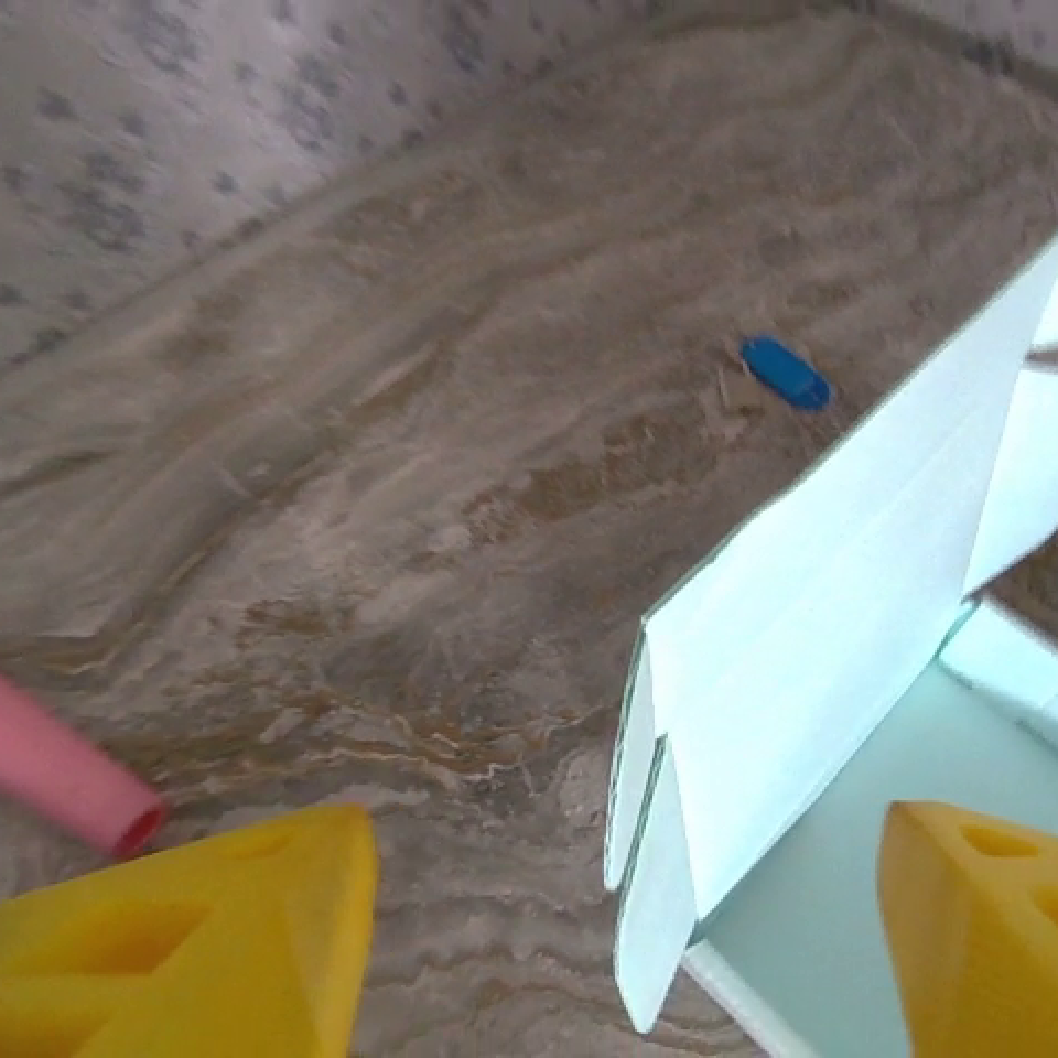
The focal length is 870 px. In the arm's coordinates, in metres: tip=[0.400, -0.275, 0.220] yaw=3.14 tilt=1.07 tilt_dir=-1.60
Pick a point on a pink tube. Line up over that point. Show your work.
Pink tube: pixel (7, 750)
Spot straight below the gripper: (597, 1040)
Offset right in the image ≈ -0.186 m
Offset up in the image ≈ 0.075 m
Image right, in the arm's axes = (cos(yaw), sin(yaw)) = (cos(3.14), sin(3.14)) = (-1.000, 0.002)
Image up, in the arm's axes = (-sin(yaw), cos(yaw)) = (-0.002, -1.000)
Move = offset right × image right + offset up × image up = -0.186 × (-1.000, 0.002) + 0.075 × (-0.002, -1.000) = (0.186, -0.075) m
Goal = tip + move = (0.400, -0.275) + (0.186, -0.075) = (0.586, -0.350) m
Distance to move = √(0.186² + (-0.075)²) = 0.201 m
Lined up before the move (within 0.02 m)? 0.201 ≥ 0.02, so no
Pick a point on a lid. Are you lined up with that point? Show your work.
Lid: pixel (867, 596)
Spot straight below the gripper: (597, 1040)
Offset right in the image ≈ 0.065 m
Offset up in the image ≈ 0.088 m
Image right, in the arm's axes = (cos(yaw), sin(yaw)) = (cos(3.14), sin(3.14)) = (-1.000, 0.002)
Image up, in the arm's axes = (-sin(yaw), cos(yaw)) = (-0.002, -1.000)
Move = offset right × image right + offset up × image up = 0.065 × (-1.000, 0.002) + 0.088 × (-0.002, -1.000) = (-0.065, -0.088) m
Goal = tip + move = (0.400, -0.275) + (-0.065, -0.088) = (0.335, -0.363) m
Distance to move = √((-0.065)² + (-0.088)²) = 0.109 m
Lined up (within 0.02 m)? 0.109 ≥ 0.02, so no
